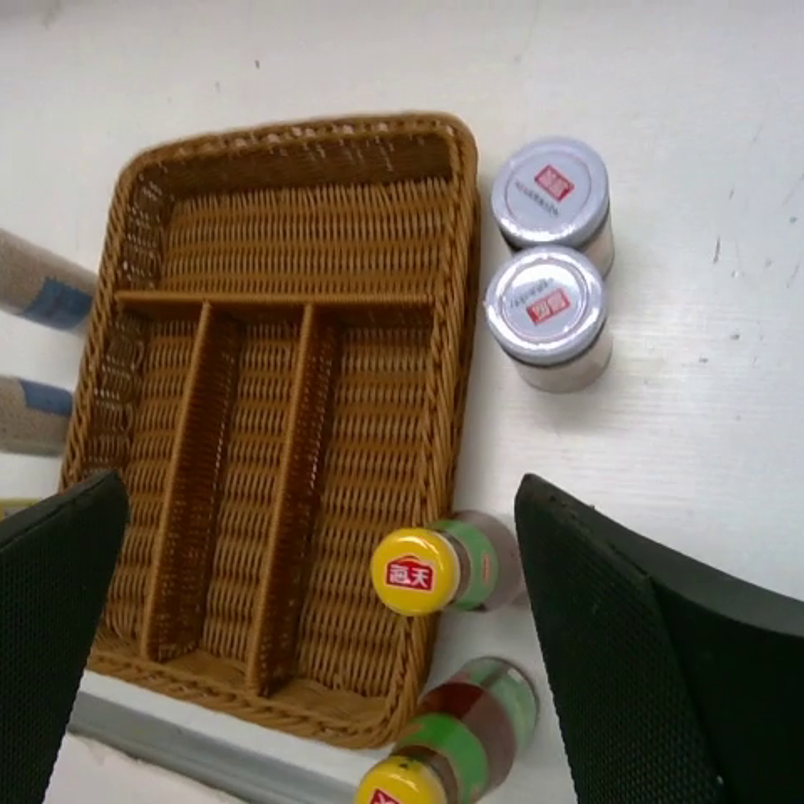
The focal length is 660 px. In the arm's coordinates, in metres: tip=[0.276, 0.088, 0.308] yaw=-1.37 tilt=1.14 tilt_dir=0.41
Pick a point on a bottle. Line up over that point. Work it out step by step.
Bottle: at (468, 732)
Where the gripper would land: (524, 527)
Gap right in the image ≈ -0.009 m
Gap up in the image ≈ -0.094 m
Image right, in the arm's axes = (cos(yaw), sin(yaw)) = (cos(-1.37), sin(-1.37)) = (0.199, -0.980)
Image up, in the arm's axes = (-sin(yaw), cos(yaw)) = (0.980, 0.199)
Move = gap right × image right + gap up × image up = -0.009 × (0.199, -0.980) + (-0.094) × (0.980, 0.199) = (-0.094, -0.010) m
Target = tip + move = (0.276, 0.088) + (-0.094, -0.010) = (0.182, 0.078) m
Distance to move = √((-0.094)² + (-0.010)²) = 0.095 m
Lined up already (within 0.02 m)? 0.095 ≥ 0.02, so no
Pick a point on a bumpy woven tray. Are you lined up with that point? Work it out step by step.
Bumpy woven tray: at (270, 394)
Where the gripper would land: (524, 527)
Gap right in the image ≈ -0.184 m
Gap up in the image ≈ 0.100 m
Image right, in the arm's axes = (cos(yaw), sin(yaw)) = (cos(-1.37), sin(-1.37)) = (0.199, -0.980)
Image up, in the arm's axes = (-sin(yaw), cos(yaw)) = (0.980, 0.199)
Move = gap right × image right + gap up × image up = -0.184 × (0.199, -0.980) + 0.100 × (0.980, 0.199) = (0.061, 0.200) m
Target = tip + move = (0.276, 0.088) + (0.061, 0.200) = (0.337, 0.288) m
Distance to move = √(0.061² + 0.200²) = 0.209 m
Lined up (within 0.02 m)? 0.209 ≥ 0.02, so no
